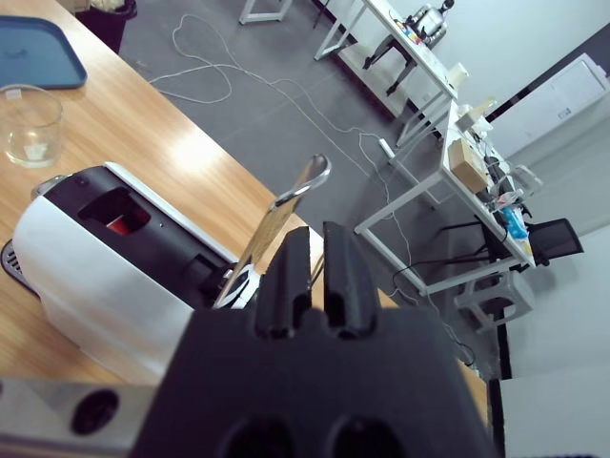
Please report the distance between the lens and the machine at pixel (96, 277). [centimeters] Round it. Digits only.
20

Tell me the distance from the viewpoint to point (536, 212). [centimeters] Round it. Digits only.
336

Find the depth of point (111, 124). [centimeters] Round it. Digits only.
47

